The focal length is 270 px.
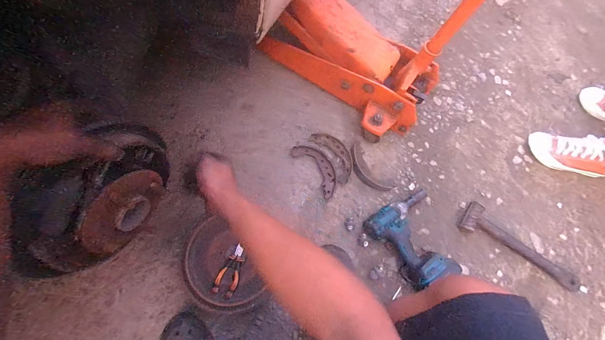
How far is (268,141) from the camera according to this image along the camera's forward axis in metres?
0.818

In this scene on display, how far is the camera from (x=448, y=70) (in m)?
0.978

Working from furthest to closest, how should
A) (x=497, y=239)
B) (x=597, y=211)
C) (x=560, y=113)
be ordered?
(x=560, y=113) → (x=597, y=211) → (x=497, y=239)

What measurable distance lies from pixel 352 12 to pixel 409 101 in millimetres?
285

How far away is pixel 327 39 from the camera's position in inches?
28.36

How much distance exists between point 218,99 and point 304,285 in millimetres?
639

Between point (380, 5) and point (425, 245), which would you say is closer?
point (425, 245)

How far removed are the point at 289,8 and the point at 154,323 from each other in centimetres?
83.8

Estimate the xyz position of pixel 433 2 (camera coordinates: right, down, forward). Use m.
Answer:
(0.519, -0.662, 1.077)

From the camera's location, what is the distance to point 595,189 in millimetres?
866

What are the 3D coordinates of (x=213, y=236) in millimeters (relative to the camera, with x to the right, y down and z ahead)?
(-218, 165, 668)

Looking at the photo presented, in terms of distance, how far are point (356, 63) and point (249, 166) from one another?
40.7 centimetres

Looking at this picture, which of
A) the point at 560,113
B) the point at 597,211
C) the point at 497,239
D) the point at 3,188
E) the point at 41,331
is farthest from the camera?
the point at 560,113

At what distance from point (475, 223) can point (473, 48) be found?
67.6cm

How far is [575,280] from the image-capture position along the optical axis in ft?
2.467

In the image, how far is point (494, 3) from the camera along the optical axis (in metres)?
1.099

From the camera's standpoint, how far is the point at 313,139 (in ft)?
2.650

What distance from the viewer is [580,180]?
866mm

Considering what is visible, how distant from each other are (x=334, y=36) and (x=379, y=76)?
0.532 ft

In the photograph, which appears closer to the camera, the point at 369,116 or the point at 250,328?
the point at 250,328

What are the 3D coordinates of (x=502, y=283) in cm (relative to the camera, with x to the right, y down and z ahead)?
(55.1, 31.2, 74.9)

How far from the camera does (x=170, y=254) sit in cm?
68.4
